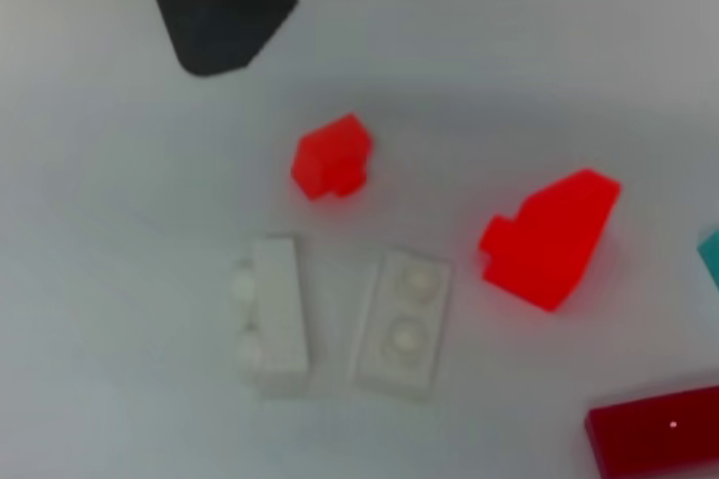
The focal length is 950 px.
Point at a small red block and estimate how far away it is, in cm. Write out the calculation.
Pixel: (329, 157)
Edges: (294, 180), (371, 143)
Span in the image = √((371 - 294)² + (180 - 143)²) = 85 px
Physical span ≈ 2.0 cm
Distance from the camera = focal length × physical span / span in the image = 950 × 2.0 / 85 = 22.4 cm
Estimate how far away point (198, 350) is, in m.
0.208
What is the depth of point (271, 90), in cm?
23.9
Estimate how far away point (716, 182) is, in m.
0.245
